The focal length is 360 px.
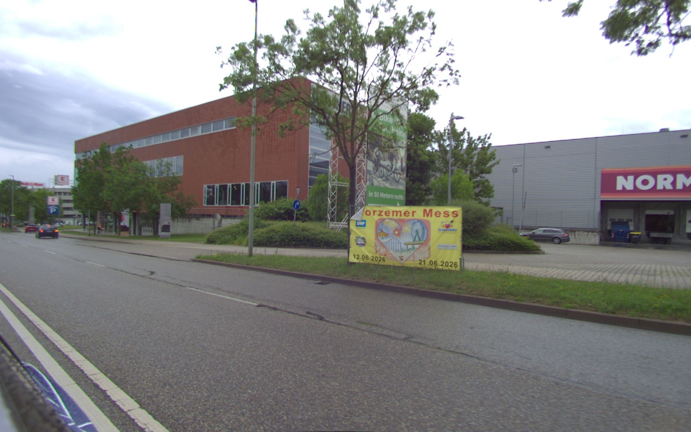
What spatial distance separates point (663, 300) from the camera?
20.2ft

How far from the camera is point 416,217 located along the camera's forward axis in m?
10.5

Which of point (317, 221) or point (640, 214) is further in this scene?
point (640, 214)

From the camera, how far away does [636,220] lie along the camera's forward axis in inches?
1782

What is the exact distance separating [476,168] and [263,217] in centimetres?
1829

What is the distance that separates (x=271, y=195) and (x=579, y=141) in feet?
127

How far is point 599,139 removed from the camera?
43485 millimetres

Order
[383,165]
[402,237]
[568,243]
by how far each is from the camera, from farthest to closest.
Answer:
[568,243] > [383,165] > [402,237]

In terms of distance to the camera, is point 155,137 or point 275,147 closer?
point 275,147

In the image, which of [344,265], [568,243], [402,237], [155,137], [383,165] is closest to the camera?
[402,237]

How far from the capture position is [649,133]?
40.7 metres

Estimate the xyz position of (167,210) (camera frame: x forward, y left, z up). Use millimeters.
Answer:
(32473, 15570, 371)

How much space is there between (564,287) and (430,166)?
20984 millimetres

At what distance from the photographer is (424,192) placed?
1160 inches

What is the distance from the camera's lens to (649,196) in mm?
40579

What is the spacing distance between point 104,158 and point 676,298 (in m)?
50.3

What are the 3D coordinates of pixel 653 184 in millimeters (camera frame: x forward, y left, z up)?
(40392, -35219, 3320)

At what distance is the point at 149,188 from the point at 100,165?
41.3 ft

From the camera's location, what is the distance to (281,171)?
36.7 m

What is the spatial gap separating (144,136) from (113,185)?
21.9 meters

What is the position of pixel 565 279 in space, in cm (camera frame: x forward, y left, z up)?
(886, -555, -154)

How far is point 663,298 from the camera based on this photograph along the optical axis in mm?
6169
